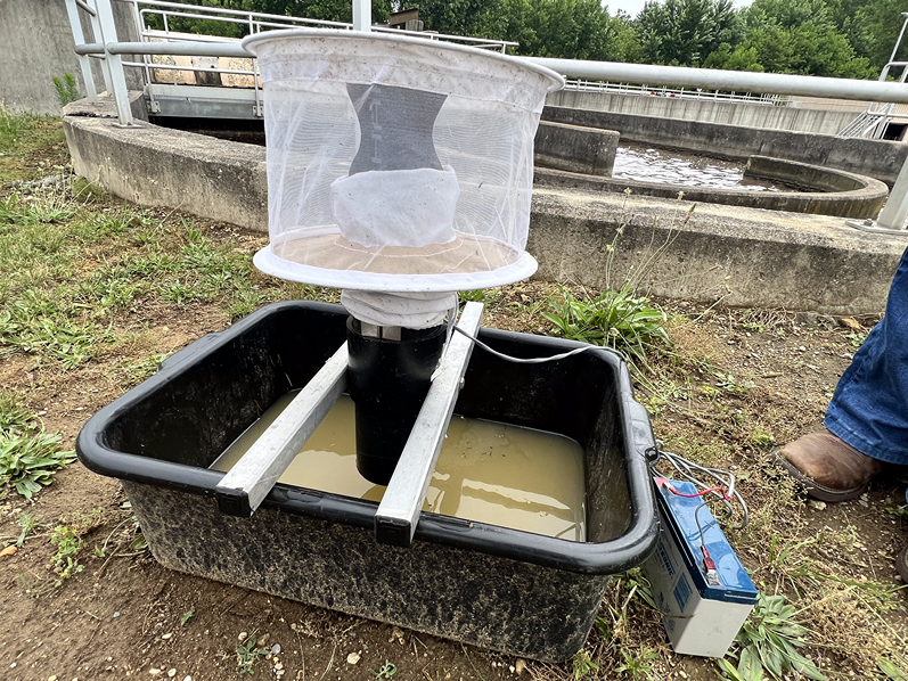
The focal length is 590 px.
Q: What's the actual width across the gravid mosquito trap at 400,267?
(A) 190.8 cm
(B) 52.1 cm
(C) 99.7 cm
A: B
Q: Of the battery and the black plastic tub, name the bigger one.
(A) the black plastic tub
(B) the battery
A: A
Q: Q: distance between the black plastic tub at 341,530 and the black plastic cylinder at 389,392?
(A) 13.8 cm
(B) 26.2 cm
(C) 7.3 cm
A: A
Q: What's the distance from my viewpoint to the gravid mosquito trap at 400,267?
(A) 48.9 cm
(B) 104.9 cm
A: A
